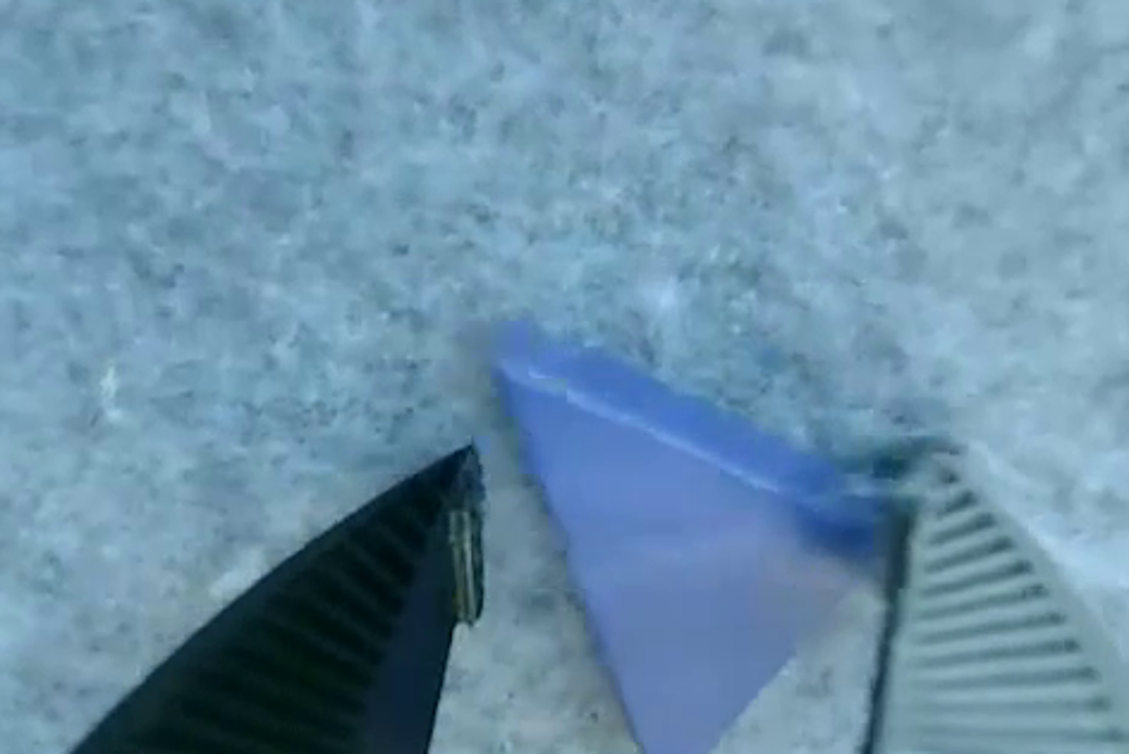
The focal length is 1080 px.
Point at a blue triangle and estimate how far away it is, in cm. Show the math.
Location: (685, 585)
Endpoints: (567, 564), (831, 457)
Apparent size = √((831 − 567)² + (564 − 457)²) = 285 px
Actual size ≈ 3.0 cm
Depth = focal length × actual size / apparent size = 1080 × 3.0 / 285 = 11.4 cm
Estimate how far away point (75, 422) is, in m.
0.11
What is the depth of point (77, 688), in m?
0.13
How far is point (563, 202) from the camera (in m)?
0.10
